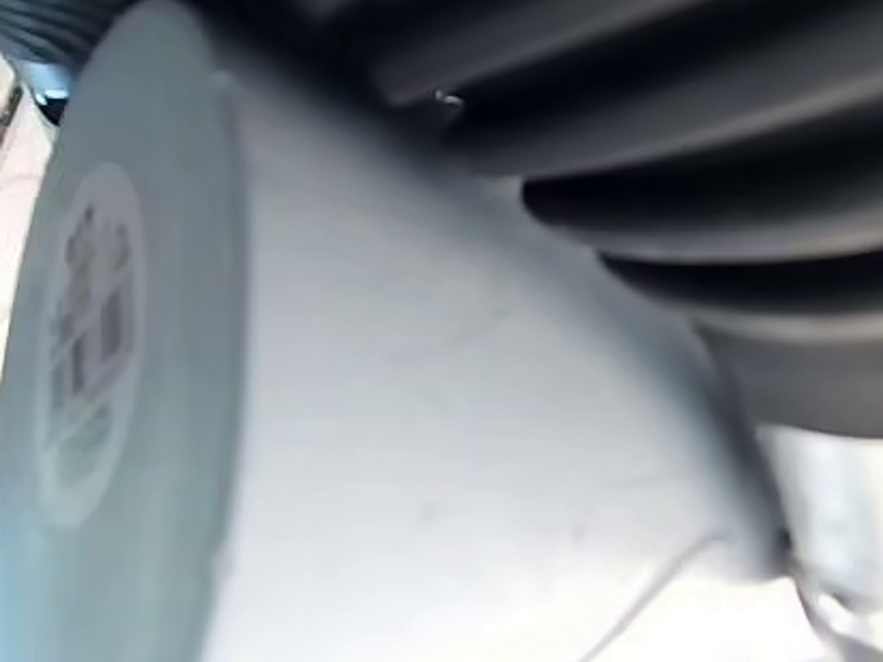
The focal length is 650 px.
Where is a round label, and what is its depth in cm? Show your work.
Position in the image: (93, 305)
Opposite edges: (78, 524), (104, 165)
Apparent size = √((104 − 78)² + (524 − 165)²) = 360 px
Real size ≈ 4.2 cm
Distance = focal length × real size / apparent size = 650 × 4.2 / 360 = 7.6 cm
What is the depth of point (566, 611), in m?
0.069
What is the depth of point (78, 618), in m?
0.070
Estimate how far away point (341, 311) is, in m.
0.061
